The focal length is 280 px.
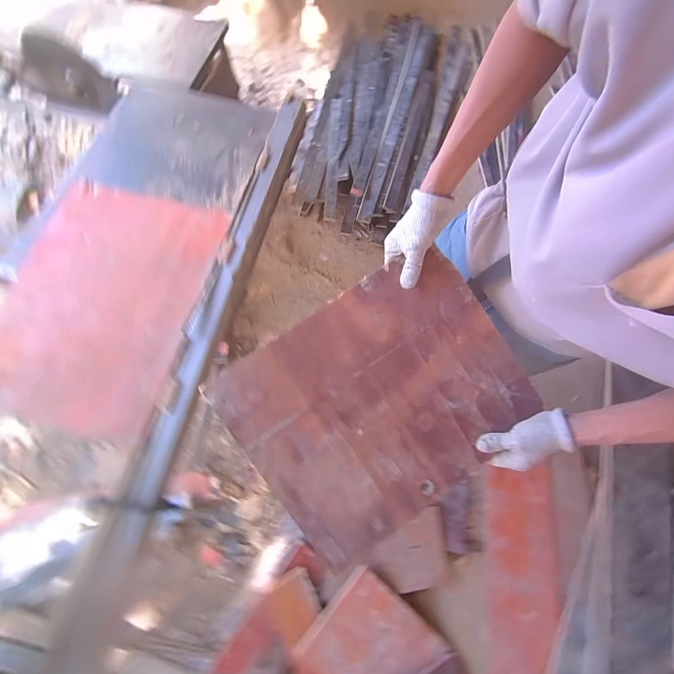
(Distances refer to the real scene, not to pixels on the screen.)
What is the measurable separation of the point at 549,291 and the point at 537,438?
0.939ft

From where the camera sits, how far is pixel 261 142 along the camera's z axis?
82.4 centimetres

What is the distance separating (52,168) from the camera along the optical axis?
848 mm

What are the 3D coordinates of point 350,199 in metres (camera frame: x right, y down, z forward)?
(0.083, -0.812, 1.682)

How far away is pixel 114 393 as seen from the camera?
563mm

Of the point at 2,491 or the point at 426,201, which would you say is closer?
the point at 426,201

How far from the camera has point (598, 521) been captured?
114.6cm

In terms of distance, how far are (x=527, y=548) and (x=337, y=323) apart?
1.330 meters

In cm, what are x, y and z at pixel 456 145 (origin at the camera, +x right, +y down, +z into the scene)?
(16.3, -26.2, 39.0)

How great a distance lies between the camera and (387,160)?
1741mm

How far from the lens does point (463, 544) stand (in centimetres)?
114.8

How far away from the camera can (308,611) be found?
0.967 meters

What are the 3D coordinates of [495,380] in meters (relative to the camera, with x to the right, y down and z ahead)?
(0.270, 0.074, 0.485)

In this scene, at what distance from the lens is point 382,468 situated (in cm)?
46.3

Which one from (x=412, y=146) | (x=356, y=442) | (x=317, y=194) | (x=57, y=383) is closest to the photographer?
(x=356, y=442)

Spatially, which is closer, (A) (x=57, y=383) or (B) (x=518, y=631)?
(A) (x=57, y=383)

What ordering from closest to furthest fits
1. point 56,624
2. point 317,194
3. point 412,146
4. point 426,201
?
point 426,201 → point 56,624 → point 317,194 → point 412,146

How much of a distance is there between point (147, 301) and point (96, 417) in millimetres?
257

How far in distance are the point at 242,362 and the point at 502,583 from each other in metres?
1.392

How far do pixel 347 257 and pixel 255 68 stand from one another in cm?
175.7

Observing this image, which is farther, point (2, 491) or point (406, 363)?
point (2, 491)

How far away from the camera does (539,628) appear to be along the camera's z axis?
3.412 feet

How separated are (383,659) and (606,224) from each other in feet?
4.805
